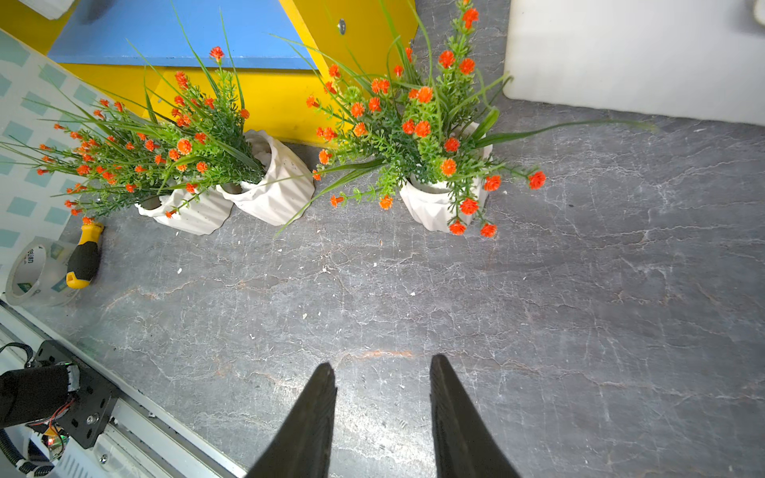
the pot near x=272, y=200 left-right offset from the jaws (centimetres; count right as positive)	-12.2
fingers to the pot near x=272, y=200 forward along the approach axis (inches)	8.9
